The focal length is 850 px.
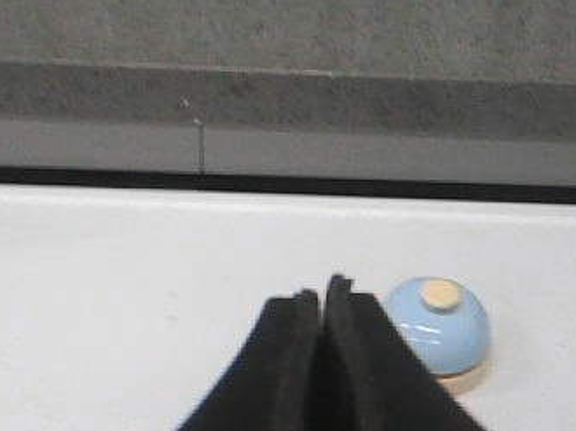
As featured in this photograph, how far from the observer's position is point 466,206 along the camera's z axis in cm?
55.9

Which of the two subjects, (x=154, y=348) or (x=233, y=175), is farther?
(x=233, y=175)

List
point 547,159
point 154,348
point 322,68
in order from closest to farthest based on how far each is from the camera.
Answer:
point 154,348, point 322,68, point 547,159

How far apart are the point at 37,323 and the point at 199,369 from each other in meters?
0.094

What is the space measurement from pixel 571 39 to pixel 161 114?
0.885 feet

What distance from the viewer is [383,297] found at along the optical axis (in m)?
0.494

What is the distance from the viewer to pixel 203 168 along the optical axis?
56.5 centimetres

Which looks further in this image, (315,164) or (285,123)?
(315,164)

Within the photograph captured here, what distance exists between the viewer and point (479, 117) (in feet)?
1.696

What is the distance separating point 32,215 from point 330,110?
19.7 centimetres

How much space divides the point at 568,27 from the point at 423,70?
0.418 feet

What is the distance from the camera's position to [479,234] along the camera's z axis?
21.18 inches

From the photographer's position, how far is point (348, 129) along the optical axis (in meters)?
0.532

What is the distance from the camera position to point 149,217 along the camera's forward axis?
543 mm

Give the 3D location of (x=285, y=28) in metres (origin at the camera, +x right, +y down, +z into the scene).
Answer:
(-0.002, -0.121, 0.548)

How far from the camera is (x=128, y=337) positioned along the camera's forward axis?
1.528ft

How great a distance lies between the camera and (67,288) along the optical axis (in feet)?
1.615

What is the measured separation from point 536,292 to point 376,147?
0.135 m

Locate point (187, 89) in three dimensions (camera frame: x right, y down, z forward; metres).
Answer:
(-0.060, -0.075, 0.511)

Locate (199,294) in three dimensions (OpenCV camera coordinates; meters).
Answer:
(-0.050, 0.044, 0.491)

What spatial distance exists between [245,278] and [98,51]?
0.163 metres

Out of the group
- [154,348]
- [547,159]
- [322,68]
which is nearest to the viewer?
[154,348]
